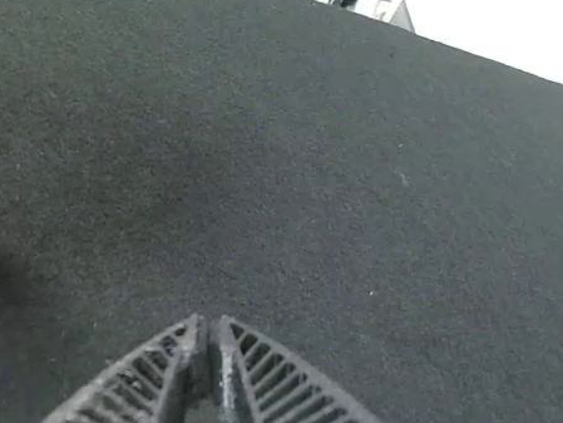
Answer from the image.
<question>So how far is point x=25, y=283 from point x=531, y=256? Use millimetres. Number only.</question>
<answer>254</answer>
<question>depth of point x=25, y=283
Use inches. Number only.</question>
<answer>8.1</answer>
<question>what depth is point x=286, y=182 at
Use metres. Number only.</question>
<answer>0.288</answer>
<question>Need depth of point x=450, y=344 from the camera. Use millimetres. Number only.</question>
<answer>254</answer>
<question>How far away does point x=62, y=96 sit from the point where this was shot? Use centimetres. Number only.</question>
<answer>27.3</answer>
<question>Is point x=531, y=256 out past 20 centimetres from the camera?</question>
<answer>yep</answer>
